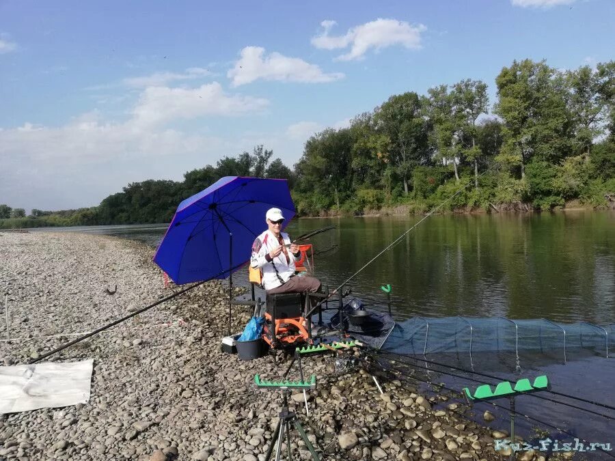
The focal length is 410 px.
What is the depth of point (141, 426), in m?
5.52
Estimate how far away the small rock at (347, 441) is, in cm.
510.2
